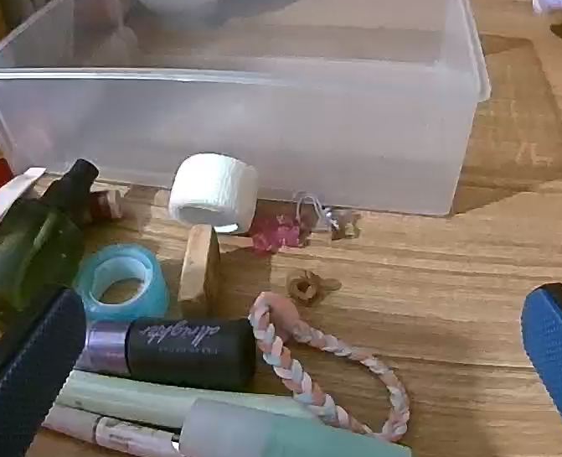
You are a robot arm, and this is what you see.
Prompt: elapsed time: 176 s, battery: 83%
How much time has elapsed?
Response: The elapsed time is 176 s.

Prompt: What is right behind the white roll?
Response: A clear plastic bin is right behind the white roll.

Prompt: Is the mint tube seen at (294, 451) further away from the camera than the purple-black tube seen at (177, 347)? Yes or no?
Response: No.

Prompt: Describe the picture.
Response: Two dark gripper fingers frame a wooden surface with a clear plastic bin and small items such as tape rolls, a green bottle, tubes, a wooden block and a braided band.

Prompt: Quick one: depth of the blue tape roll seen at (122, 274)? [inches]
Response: 9.0 inches.

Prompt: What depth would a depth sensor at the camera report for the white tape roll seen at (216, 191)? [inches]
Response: 8.7 inches.

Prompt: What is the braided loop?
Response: It looks like a braided hair tie or band in pink, white and pale blue.

